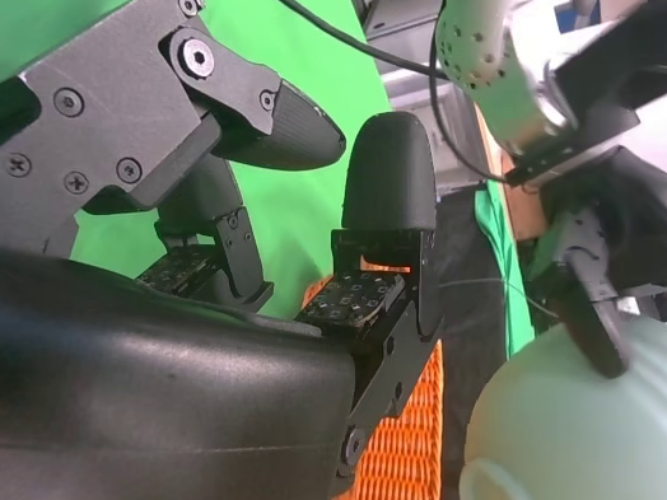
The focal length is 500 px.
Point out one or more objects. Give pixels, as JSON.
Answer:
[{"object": "bowl", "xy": [623, 443]}]

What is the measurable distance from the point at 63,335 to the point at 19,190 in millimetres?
30

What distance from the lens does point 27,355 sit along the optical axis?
0.207 feet

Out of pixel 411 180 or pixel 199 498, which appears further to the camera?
pixel 411 180

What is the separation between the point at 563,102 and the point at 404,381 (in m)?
0.210

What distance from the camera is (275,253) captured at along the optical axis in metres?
0.401

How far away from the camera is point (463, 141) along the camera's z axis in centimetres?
225.7

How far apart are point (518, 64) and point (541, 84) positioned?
1.8cm

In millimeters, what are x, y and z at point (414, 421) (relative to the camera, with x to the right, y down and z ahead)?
(76, 160, 459)

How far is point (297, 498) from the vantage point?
93 mm

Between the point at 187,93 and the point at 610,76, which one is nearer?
the point at 187,93

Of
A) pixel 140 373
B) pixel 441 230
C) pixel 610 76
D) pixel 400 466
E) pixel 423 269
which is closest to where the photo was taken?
pixel 140 373

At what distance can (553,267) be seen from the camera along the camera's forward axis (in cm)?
23.9

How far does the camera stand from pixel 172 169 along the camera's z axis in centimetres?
10.4

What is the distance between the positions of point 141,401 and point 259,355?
20mm

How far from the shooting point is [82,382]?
0.213 feet

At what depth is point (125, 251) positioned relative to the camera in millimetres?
261

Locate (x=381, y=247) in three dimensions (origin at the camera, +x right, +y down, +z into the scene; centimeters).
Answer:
(1.4, -0.1, 14.5)
